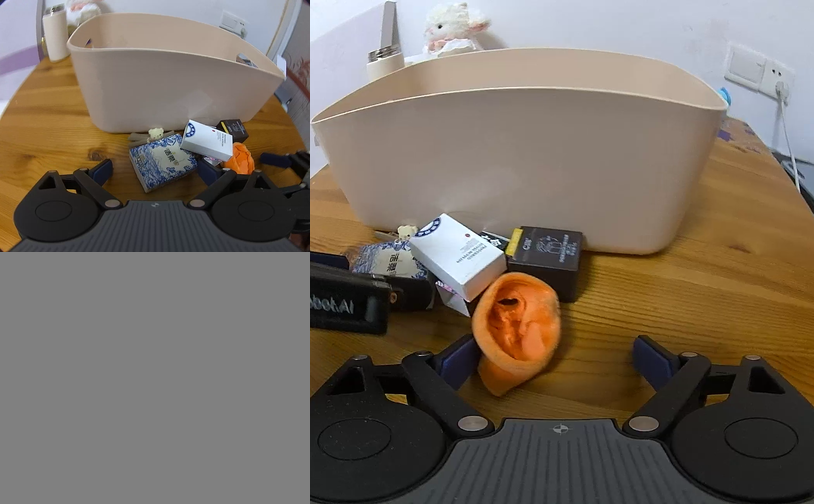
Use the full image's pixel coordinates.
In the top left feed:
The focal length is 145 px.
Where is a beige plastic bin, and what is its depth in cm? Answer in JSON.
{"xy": [174, 83], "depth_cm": 11.7}
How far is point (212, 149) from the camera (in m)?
0.14
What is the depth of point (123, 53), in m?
0.09
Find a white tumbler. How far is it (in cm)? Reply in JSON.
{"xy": [55, 34], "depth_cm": 23.2}
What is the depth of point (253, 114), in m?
0.20
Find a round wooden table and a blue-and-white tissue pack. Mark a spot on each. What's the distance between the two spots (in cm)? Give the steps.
Round wooden table: at (48, 124), depth ~ 17.4 cm
Blue-and-white tissue pack: at (165, 161), depth ~ 14.6 cm
Gap across the image ~ 17.6 cm
Depth gap = 17.4 - 14.6 = 2.8 cm
Total distance = sqrt(gap across the image**2 + depth gap**2) = sqrt(17.6**2 + 2.8**2) = 17.8 cm
